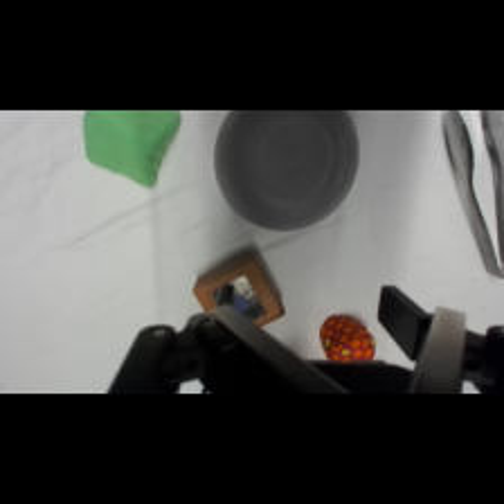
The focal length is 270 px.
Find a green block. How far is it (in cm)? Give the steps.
Location: (131, 142)
Endpoints: (86, 148), (167, 148)
Size in pixels = 167 - 86 = 81 px
True size: about 9.0 cm
Depth = focal length * true size / size in pixels = 270 * 9.0 / 81 = 30.0 cm
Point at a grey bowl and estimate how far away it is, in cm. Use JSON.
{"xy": [286, 167], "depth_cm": 28.0}
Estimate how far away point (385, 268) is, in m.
0.380
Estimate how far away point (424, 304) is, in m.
0.395
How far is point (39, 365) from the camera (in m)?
0.409
